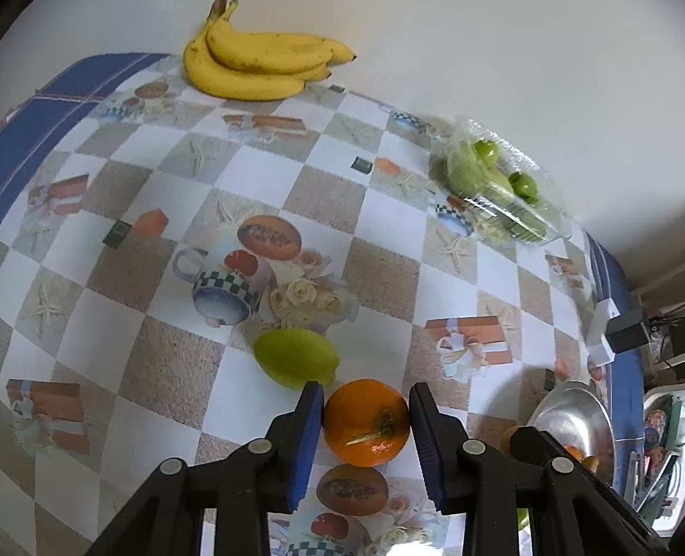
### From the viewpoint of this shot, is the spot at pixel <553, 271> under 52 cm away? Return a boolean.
true

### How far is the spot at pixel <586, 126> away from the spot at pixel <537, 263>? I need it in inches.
9.7 in

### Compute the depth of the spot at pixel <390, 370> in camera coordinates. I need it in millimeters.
215 mm

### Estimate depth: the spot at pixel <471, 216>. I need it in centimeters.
32.2 cm

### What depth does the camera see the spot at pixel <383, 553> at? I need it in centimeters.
14.8 cm

